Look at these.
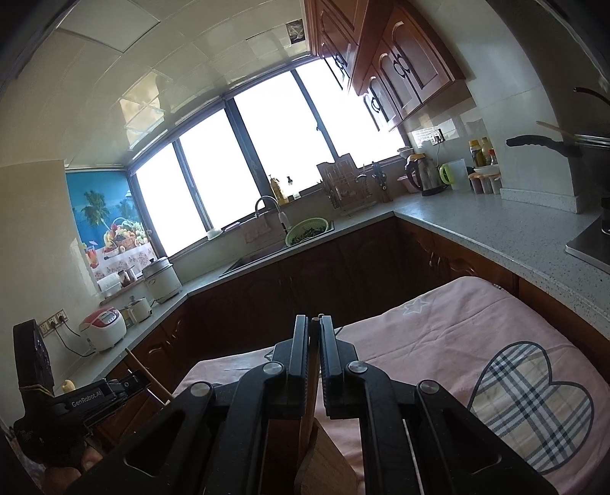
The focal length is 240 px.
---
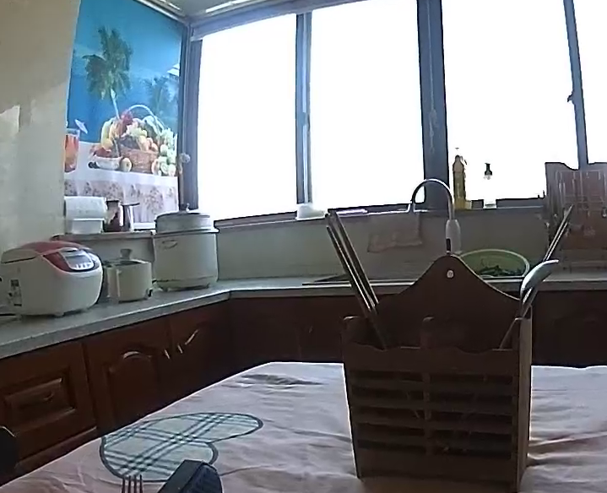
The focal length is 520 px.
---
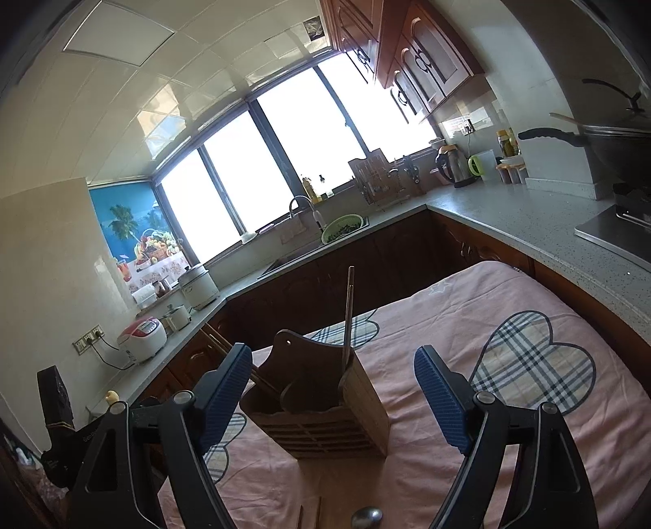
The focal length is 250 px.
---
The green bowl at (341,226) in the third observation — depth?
Around 165.0cm.
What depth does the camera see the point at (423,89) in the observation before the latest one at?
Around 225.4cm.
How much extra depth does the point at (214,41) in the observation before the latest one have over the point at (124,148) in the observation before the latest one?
Around 42.9cm.
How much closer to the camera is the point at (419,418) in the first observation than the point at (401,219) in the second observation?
209.3cm.
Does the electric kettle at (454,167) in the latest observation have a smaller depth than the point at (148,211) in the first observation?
Yep.
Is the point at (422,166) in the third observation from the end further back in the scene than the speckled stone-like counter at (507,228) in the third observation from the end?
Yep.
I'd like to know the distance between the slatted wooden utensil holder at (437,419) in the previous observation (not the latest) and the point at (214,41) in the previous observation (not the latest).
Around 271.0cm.
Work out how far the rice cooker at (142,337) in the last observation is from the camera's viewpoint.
Around 101.8cm.
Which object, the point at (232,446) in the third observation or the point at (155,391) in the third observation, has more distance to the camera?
The point at (155,391) in the third observation.
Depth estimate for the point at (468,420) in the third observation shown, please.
Around 6.5cm.
